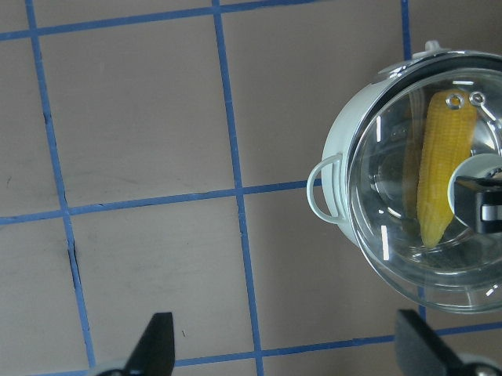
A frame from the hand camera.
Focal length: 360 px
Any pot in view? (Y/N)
Y.
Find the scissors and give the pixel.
No scissors in view, so I can't say.
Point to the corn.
(440,172)
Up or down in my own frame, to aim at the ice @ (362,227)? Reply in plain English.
I'd need a view that shows the ice, and this one doesn't.
